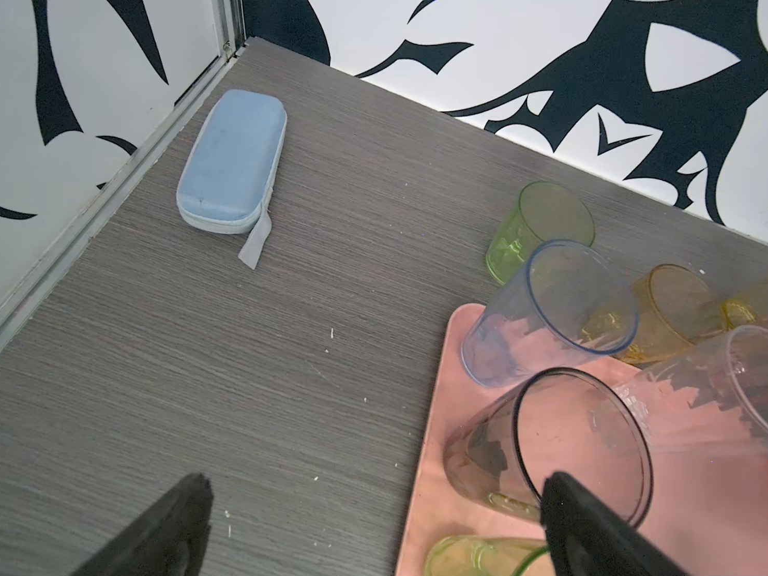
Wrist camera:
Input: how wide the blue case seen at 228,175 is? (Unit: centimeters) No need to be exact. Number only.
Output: 9
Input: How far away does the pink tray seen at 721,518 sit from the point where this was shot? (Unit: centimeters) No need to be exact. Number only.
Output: 34
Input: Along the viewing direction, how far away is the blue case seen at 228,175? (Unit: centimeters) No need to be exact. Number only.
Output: 35
